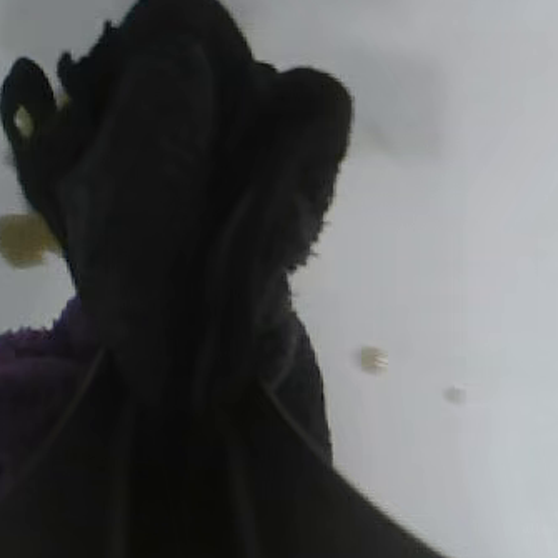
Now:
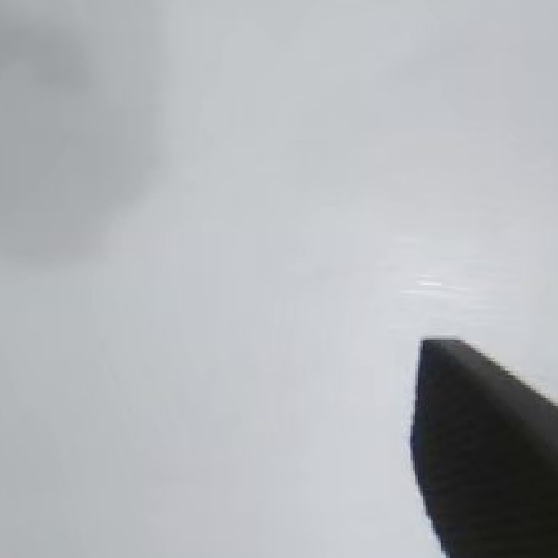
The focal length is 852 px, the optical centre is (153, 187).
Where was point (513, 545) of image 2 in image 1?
on the gripper
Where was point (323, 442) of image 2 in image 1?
out of view
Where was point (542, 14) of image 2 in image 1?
out of view
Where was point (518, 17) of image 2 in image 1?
out of view
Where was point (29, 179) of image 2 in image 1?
out of view
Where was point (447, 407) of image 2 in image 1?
on the gripper
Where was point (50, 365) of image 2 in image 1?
out of view
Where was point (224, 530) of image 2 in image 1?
out of view
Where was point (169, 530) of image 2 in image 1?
out of view
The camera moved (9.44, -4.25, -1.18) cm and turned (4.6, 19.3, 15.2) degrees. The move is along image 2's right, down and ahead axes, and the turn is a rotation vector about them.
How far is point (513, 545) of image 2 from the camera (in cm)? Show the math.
In image 1: it moves with the camera, so can't triangulate
Depth: about 9.3 cm
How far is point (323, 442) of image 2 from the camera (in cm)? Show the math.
In image 1: out of view, so can't triangulate
Depth: about 25.6 cm
